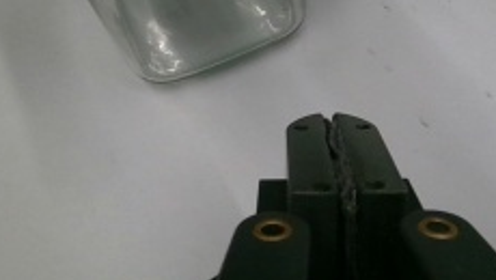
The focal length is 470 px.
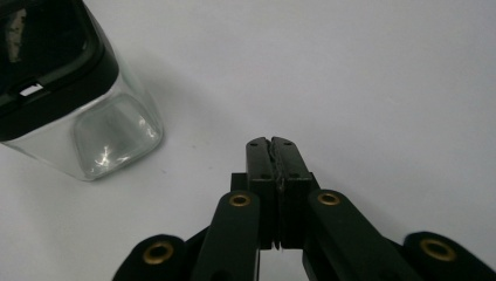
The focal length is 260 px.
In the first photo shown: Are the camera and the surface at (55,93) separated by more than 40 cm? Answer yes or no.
No
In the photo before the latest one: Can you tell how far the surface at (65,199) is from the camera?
Approx. 16.3 cm
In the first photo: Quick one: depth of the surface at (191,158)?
Approx. 16.4 cm
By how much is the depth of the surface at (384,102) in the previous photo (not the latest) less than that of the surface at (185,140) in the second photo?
2.5 cm
